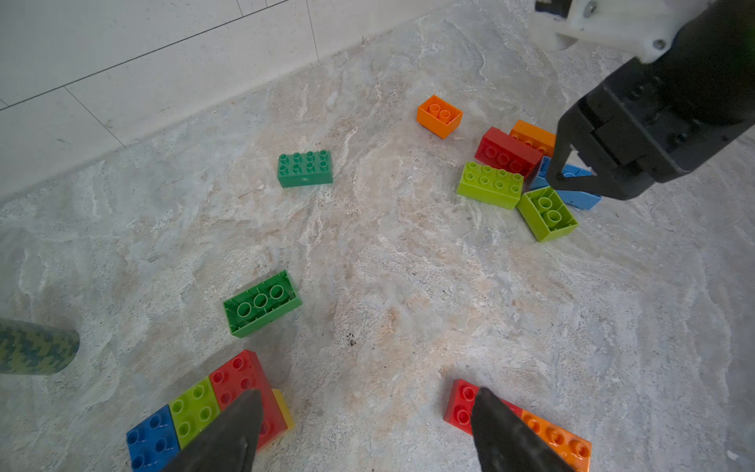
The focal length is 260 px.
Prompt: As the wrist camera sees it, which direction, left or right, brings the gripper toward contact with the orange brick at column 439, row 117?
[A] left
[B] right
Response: [B]

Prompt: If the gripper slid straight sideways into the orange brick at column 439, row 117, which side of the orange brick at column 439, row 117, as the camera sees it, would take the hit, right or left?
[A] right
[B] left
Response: [B]

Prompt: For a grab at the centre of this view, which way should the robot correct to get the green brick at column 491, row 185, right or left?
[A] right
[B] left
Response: [A]

